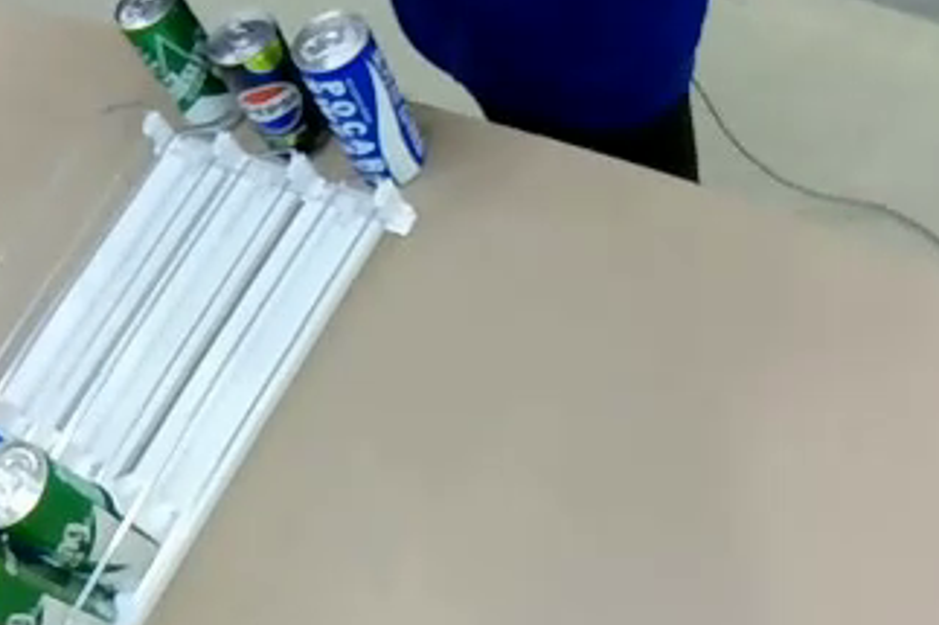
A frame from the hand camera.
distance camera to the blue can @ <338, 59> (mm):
629
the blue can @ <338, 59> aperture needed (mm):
48
